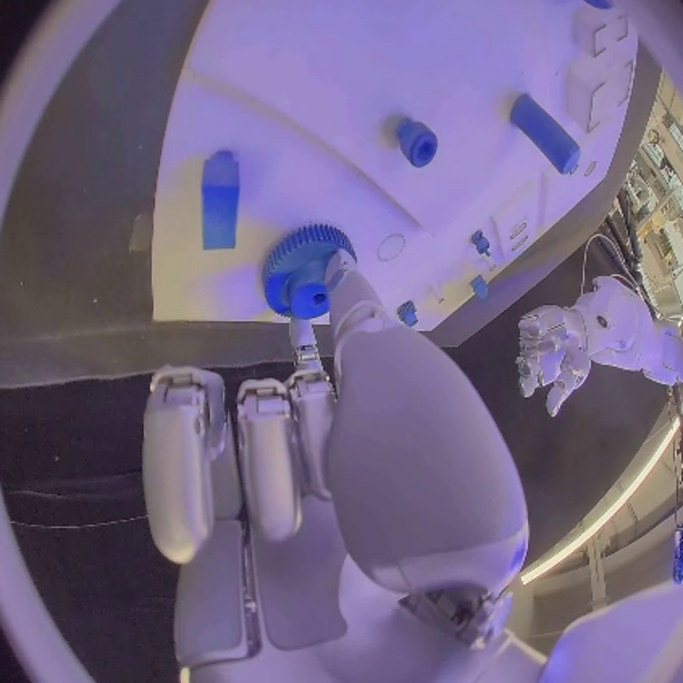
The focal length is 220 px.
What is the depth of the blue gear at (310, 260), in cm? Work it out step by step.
Real size ≈ 5.4 cm
Opposite edges: (282, 313), (329, 225)
Size in pixels = √((329 − 282)² + (313 − 225)²) = 100 px
Depth = focal length × real size / size in pixels = 220 × 5.4 / 100 = 11.9 cm
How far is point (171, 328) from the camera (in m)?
0.11
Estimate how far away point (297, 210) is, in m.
0.10
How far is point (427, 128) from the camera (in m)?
0.06
